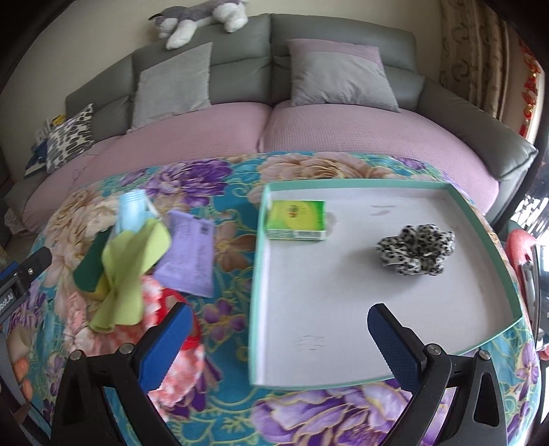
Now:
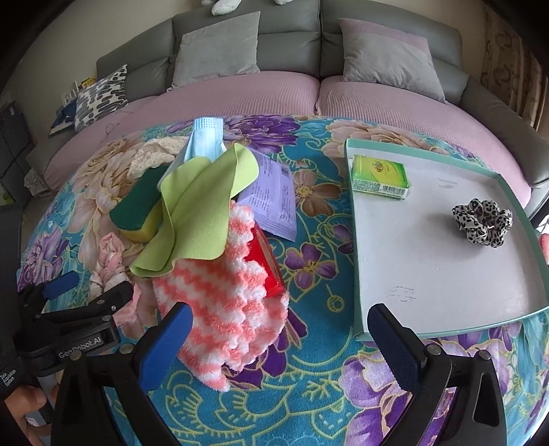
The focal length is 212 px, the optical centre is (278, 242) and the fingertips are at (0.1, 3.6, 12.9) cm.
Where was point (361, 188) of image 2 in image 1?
[277, 236]
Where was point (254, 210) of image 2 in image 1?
[168, 277]
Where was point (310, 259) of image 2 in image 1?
[223, 314]
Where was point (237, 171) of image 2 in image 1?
[147, 248]
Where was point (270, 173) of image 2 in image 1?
[188, 235]
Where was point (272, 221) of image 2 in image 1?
[188, 282]
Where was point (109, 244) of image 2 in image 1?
[74, 303]
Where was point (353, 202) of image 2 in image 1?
[256, 260]
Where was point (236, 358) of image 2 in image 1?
[165, 397]
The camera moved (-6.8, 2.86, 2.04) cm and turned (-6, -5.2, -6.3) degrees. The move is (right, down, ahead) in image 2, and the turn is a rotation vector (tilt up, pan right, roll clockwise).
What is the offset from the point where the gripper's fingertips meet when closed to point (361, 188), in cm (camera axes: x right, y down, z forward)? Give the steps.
Same point in image 1: (277, 236)
Lens distortion: too large to triangulate
Depth by eye ≈ 21.1 cm
Right of the camera ≈ 9.0 cm
Down from the camera ≈ -5.8 cm
From the fingertips = (right, down, depth) - fingertips = (9.0, -5.8, 21.1) - (0.1, 3.6, 12.9) = (8.9, -9.4, 8.2) cm
Would closing now pinch that exact spot? no
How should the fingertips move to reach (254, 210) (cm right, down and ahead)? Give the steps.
Same point in image 1: (168, 277)
Lens distortion: too large to triangulate
Depth by eye ≈ 17.2 cm
Right of the camera = (x - centre x) * depth / focal length = (254 - 278) * 17.2 / 212 = -1.9 cm
Down from the camera = (y - centre y) * depth / focal length = (210 - 242) * 17.2 / 212 = -2.6 cm
From the fingertips = (right, down, depth) - fingertips = (-1.9, -2.6, 17.2) - (0.1, 3.6, 12.9) = (-2.0, -6.2, 4.3) cm
Would closing now pinch that exact spot? no
